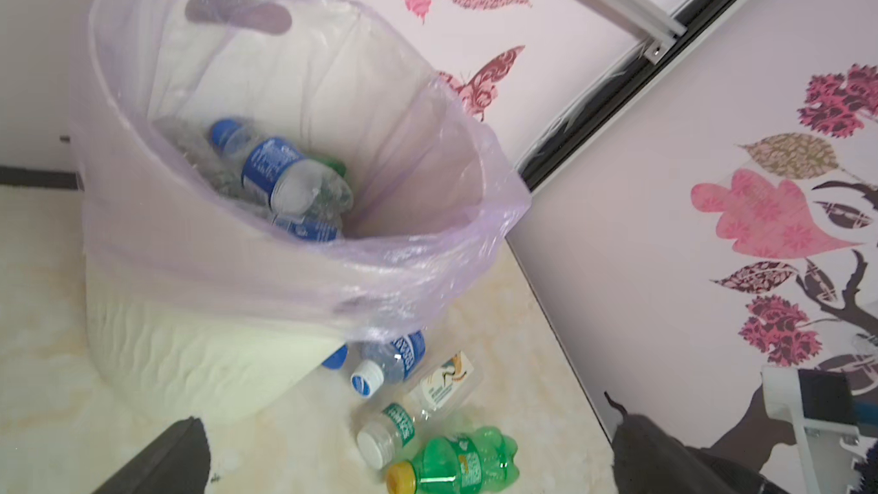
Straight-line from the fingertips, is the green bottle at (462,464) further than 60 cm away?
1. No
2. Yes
1
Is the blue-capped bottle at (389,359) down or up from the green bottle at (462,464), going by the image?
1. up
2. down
1
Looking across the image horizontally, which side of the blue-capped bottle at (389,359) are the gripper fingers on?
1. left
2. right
2
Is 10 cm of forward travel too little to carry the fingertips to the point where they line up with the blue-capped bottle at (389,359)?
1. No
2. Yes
2
